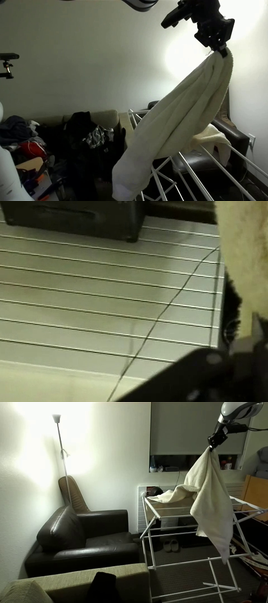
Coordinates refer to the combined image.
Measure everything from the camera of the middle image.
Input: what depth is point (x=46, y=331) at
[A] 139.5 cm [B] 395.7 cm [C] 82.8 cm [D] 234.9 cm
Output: [A]
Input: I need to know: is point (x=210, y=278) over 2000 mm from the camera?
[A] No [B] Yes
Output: [A]
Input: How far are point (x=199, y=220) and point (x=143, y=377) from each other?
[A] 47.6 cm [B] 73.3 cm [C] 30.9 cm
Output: [B]
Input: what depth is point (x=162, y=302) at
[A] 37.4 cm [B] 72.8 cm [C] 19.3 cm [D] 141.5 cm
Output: [D]
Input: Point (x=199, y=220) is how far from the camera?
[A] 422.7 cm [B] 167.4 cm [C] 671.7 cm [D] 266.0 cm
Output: [B]
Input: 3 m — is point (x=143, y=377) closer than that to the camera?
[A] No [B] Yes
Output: [B]
